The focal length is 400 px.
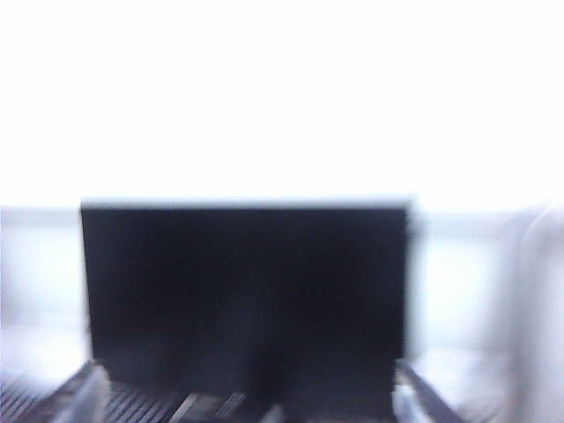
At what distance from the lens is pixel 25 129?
88.4cm

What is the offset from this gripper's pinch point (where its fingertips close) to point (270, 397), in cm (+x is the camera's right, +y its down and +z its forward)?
(-1.5, 24.5, 51.2)

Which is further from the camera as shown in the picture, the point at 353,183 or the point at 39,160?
the point at 39,160

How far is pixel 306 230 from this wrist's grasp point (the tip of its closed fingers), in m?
0.466

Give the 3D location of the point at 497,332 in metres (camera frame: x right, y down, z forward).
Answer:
(0.372, 0.217, 0.713)

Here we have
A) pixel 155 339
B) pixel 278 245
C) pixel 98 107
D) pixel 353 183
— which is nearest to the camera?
pixel 278 245

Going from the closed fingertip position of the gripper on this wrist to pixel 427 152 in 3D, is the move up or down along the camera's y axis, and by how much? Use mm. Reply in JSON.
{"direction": "up", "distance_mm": 135}

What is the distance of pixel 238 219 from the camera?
0.585 meters

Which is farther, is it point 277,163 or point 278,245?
point 277,163

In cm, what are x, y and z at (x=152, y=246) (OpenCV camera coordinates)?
(-21.2, 5.7, 63.0)

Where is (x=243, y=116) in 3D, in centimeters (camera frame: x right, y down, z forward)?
(-8.1, -17.6, 75.2)

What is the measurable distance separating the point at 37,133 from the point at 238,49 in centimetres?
49.4

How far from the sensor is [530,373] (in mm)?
638

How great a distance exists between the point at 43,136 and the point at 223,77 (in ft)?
1.434

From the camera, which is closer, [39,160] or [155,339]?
[155,339]

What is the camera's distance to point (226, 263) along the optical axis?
23.57 inches

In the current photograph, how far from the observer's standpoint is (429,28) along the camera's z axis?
0.645 metres

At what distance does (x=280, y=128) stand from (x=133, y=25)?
13.93 inches

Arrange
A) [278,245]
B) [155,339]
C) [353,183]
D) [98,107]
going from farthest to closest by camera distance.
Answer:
[98,107] → [353,183] → [155,339] → [278,245]

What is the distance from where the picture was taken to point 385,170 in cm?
70.2

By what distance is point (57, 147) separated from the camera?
870 mm

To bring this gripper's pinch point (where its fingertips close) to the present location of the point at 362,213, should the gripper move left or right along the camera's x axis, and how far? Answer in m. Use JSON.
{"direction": "right", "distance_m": 0.110}

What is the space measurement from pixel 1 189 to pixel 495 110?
103.3 cm

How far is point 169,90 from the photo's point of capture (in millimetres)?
782

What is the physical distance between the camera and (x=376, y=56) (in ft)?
2.209

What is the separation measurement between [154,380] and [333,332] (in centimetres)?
31.4

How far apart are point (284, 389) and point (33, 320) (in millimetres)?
687
